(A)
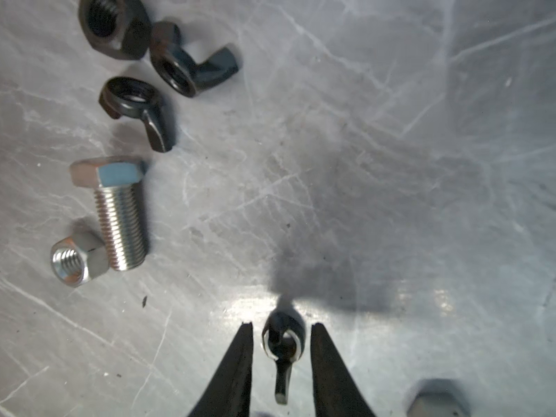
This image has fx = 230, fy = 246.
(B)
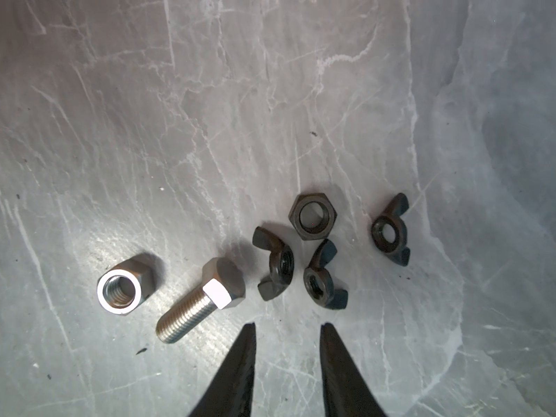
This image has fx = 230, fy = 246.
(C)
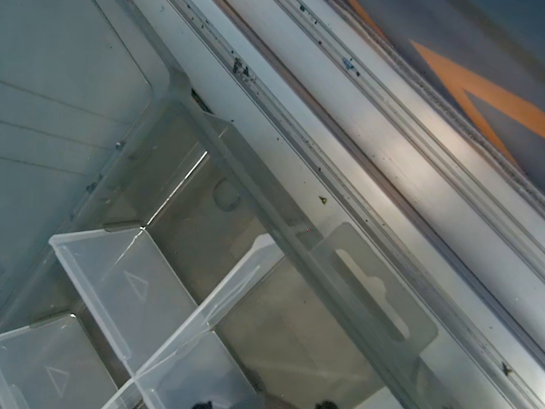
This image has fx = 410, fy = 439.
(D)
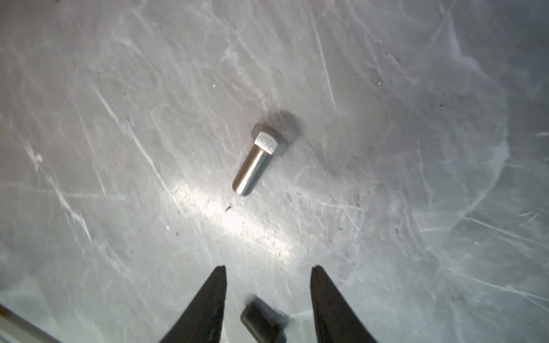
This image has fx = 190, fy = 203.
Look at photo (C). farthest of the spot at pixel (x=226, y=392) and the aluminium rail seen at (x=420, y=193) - The aluminium rail seen at (x=420, y=193).
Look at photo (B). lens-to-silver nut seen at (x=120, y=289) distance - 13.1 centimetres.
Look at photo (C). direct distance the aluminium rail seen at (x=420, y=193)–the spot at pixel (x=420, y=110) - 3.9 centimetres.
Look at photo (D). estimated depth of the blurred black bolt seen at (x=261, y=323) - 17.1 centimetres.
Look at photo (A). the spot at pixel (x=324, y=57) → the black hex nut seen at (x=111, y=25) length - 8.9 centimetres.
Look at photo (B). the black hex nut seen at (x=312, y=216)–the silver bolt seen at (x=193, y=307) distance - 7.9 centimetres.
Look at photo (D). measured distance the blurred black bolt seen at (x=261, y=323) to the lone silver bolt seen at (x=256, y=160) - 14.0 centimetres.
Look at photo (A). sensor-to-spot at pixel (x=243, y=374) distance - 7.4 centimetres.
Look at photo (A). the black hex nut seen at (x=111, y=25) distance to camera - 9.5 centimetres.
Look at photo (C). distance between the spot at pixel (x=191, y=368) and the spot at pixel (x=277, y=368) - 4.1 centimetres.
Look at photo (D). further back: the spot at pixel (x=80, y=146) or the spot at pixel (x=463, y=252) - The spot at pixel (x=80, y=146).
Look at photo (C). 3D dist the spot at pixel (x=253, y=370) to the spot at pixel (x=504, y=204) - 13.9 centimetres.
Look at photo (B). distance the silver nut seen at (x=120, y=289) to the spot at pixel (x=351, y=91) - 16.5 centimetres.
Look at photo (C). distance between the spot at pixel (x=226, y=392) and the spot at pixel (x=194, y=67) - 15.8 centimetres.
